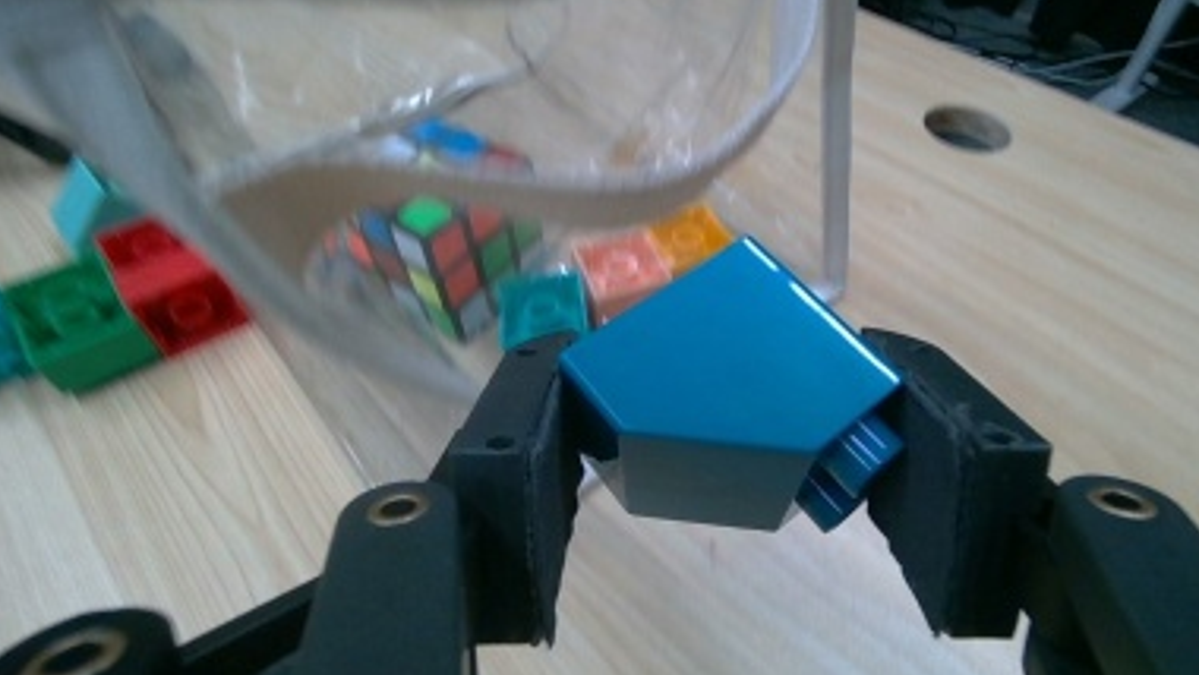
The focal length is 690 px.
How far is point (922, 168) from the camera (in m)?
0.369
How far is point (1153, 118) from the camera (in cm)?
171.0
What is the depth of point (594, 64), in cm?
42.5
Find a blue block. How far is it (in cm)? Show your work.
Position in the image: (727, 373)
Endpoints: (627, 313), (802, 477)
Apparent span = √((802 - 627)² + (477 - 313)²) = 240 px
Actual span ≈ 3.1 cm
Distance = focal length · actual span / apparent span = 690 · 3.1 / 240 = 8.9 cm
